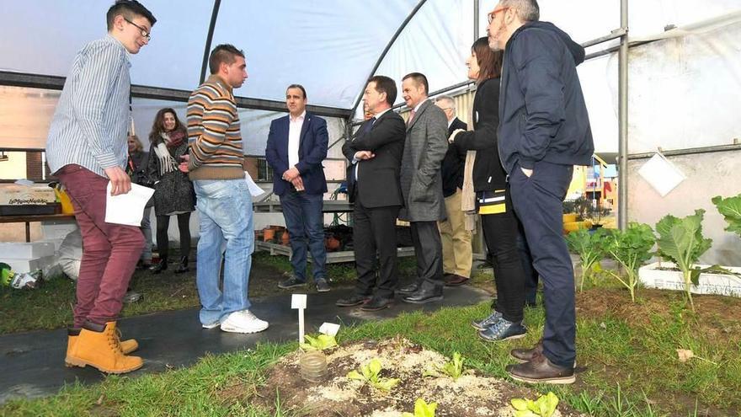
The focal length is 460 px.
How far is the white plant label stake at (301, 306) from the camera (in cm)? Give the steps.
Endpoints: (302, 293), (299, 345)
True span ≈ 27.3 cm
Apparent span = √((302 − 299)² + (345 − 293)²) = 52 px
Depth = focal length × true span ÷ apparent span = 460 × 27.3 ÷ 52 = 241.5 cm
